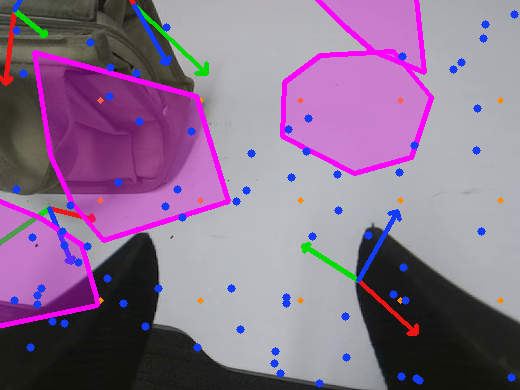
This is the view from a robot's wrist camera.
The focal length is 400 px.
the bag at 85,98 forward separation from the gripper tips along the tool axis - 24 cm
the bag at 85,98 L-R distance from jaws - left by 14 cm
